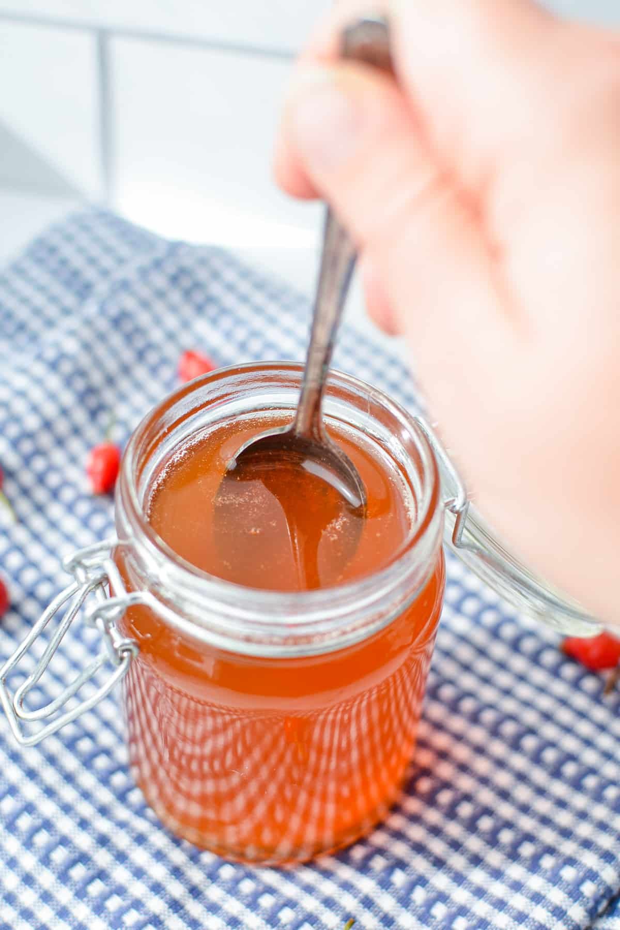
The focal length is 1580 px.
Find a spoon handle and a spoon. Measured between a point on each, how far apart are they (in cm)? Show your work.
Spoon handle: pixel (337, 253), depth ~ 29.7 cm
Spoon: pixel (302, 442), depth ~ 35.3 cm
Difference across the image ~ 3.5 cm
Depth difference = 35.3 - 29.7 = 5.6 cm
Total distance = sqrt(difference across the image**2 + depth difference**2) = sqrt(3.5**2 + 5.6**2) = 6.6 cm
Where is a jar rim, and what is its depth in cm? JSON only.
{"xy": [276, 598], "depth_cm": 31.9}
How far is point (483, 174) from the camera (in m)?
0.28
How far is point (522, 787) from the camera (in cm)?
40.4
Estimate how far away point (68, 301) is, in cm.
50.9
